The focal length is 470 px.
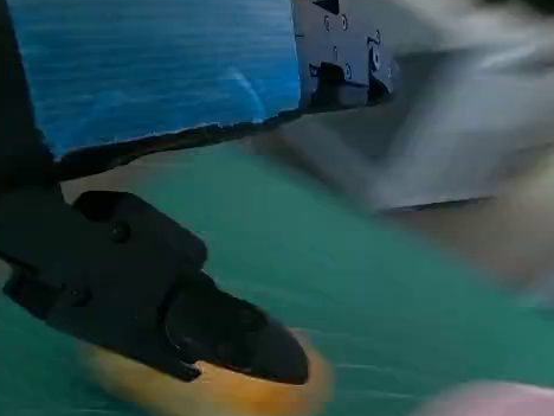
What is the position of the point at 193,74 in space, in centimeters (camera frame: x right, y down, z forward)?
(-1.1, -1.8, 6.4)

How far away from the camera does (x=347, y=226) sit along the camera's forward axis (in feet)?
1.280

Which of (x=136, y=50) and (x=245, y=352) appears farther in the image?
(x=245, y=352)

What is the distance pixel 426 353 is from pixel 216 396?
0.153m

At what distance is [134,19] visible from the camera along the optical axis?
2.24 inches

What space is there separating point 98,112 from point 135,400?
216mm

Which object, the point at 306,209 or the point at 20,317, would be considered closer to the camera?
the point at 20,317

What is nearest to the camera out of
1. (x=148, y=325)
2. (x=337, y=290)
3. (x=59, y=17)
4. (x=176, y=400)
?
(x=59, y=17)

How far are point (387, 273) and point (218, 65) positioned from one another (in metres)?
0.317

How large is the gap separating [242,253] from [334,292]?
0.236 ft

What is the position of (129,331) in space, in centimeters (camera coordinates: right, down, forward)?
(-2.7, 2.2, 8.7)

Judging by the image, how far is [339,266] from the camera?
353 mm

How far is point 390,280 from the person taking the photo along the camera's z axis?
1.166 feet

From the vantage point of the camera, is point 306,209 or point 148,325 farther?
point 306,209

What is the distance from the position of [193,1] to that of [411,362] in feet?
0.953

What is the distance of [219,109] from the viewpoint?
67mm

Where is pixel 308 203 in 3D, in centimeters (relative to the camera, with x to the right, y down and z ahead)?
(2.7, -0.4, 40.0)

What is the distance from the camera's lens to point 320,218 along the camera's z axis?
1.278ft

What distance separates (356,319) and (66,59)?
292 millimetres

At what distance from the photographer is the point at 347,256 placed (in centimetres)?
36.4

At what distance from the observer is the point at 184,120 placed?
0.209ft

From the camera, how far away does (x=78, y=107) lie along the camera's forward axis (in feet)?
0.180

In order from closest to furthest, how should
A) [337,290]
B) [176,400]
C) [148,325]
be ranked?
[148,325], [176,400], [337,290]
